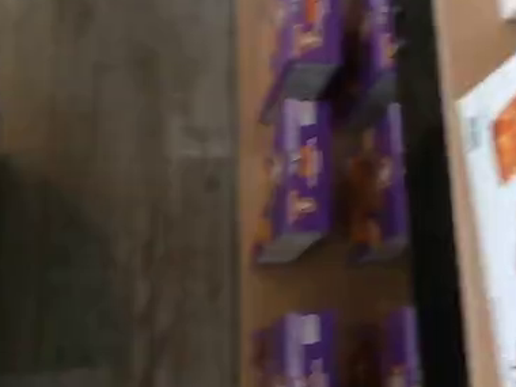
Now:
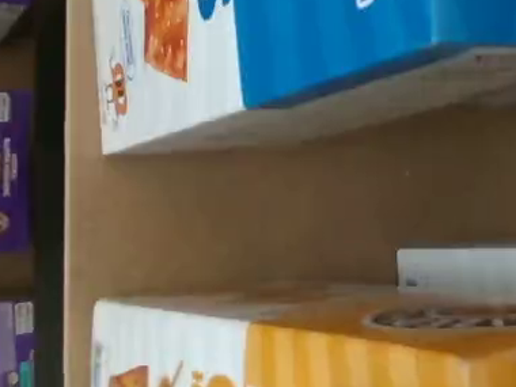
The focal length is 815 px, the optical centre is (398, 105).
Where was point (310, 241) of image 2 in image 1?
out of view
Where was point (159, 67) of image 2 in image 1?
out of view
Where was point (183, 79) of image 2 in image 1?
out of view
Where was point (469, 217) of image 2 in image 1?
out of view
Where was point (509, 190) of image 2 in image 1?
out of view
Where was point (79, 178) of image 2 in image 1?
out of view
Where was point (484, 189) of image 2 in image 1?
out of view
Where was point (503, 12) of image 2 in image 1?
out of view
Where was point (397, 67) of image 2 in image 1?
out of view
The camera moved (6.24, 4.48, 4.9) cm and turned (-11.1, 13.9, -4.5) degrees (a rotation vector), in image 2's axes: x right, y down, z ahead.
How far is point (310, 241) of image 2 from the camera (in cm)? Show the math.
Same point in image 1: out of view, so can't triangulate
Depth by eye ≈ 34.3 cm
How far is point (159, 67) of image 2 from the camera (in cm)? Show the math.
Same point in image 1: out of view, so can't triangulate
Depth by eye ≈ 24.2 cm
